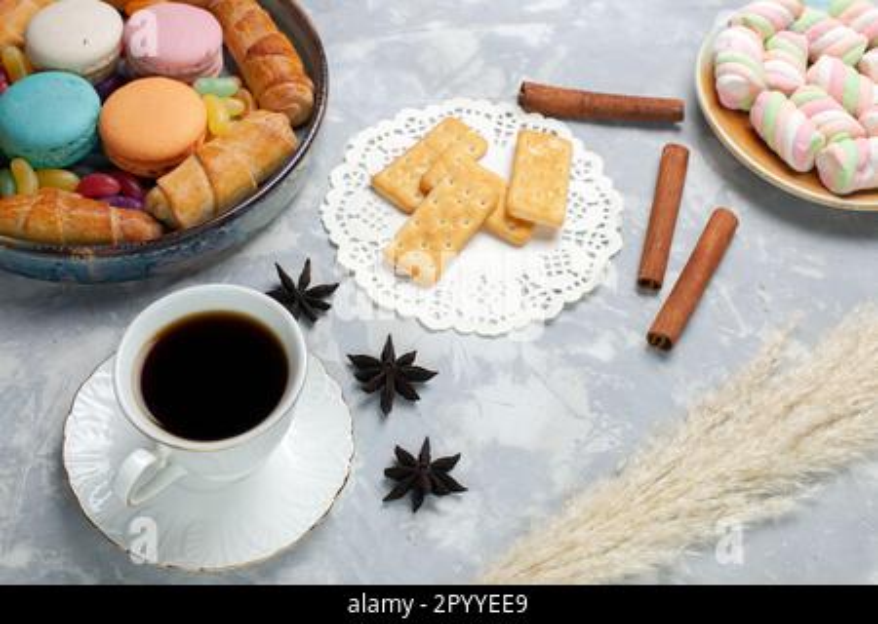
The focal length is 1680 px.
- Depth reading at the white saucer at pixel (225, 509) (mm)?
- 751 millimeters
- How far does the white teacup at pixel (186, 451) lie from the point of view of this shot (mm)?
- 708 millimeters
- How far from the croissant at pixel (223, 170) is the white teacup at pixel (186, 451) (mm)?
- 178 millimeters
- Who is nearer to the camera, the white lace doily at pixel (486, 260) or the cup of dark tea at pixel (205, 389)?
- The cup of dark tea
